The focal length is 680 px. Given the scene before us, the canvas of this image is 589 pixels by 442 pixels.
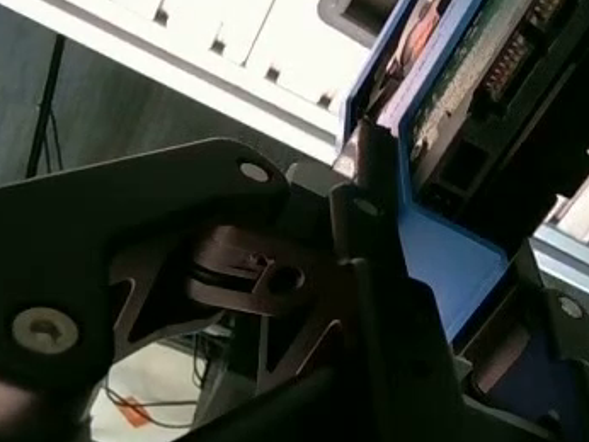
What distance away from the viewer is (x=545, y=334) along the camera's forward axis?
0.112 m

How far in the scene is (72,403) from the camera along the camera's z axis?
0.228 ft

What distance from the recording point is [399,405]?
0.076 metres

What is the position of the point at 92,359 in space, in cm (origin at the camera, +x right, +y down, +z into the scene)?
(-2.0, 1.4, 7.2)

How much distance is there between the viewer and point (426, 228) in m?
0.128

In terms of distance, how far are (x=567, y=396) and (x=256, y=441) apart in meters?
0.050

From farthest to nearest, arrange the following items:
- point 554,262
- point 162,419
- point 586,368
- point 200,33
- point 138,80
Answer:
point 162,419 > point 138,80 > point 554,262 > point 200,33 > point 586,368

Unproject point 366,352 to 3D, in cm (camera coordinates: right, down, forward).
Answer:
(0.9, 1.6, 8.2)

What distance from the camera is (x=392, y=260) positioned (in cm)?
10.4

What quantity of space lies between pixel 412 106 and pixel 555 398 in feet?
0.270

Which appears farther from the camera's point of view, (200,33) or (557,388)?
(200,33)

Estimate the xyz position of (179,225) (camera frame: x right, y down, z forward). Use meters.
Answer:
(-0.016, 0.001, 0.097)

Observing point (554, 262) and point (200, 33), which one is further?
point (554, 262)

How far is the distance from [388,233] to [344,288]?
0.018 metres

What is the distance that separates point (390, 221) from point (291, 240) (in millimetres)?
18

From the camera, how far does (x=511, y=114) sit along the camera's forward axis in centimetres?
12.1

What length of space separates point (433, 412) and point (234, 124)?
130.2 cm

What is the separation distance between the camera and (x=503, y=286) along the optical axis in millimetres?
132

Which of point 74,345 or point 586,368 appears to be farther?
point 586,368

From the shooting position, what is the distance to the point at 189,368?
1.483m

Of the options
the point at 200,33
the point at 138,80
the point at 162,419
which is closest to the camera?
the point at 200,33

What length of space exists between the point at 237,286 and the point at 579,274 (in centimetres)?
47.4

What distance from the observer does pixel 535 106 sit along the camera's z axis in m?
0.119
